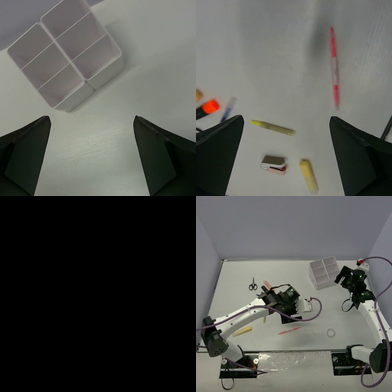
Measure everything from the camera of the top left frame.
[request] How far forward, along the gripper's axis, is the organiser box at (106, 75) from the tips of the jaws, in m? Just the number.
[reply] 0.189
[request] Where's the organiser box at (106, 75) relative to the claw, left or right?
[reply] right
